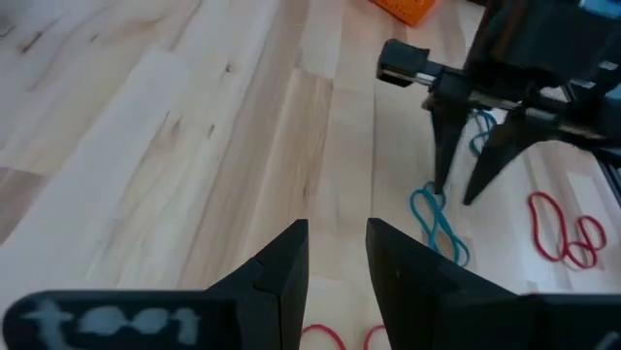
How much farther away does the spot at pixel (301, 96) sit than the spot at pixel (486, 73)?
Answer:
8.2 cm
how much further back is the spot at pixel (273, 37) compared to the spot at pixel (91, 95)
Answer:
9.6 cm
Give the depth of the spot at pixel (109, 246) relative to the camera.
Answer:
18.8 cm
how far apart the spot at pixel (273, 37) and the spot at pixel (486, 73)
Answer:
21.9 cm
What's the camera's distance to the spot at pixel (531, 106)?
Answer:
21.7 cm
I want to know how far the spot at pixel (145, 132) is from the camera.
Answer:
23.6 cm
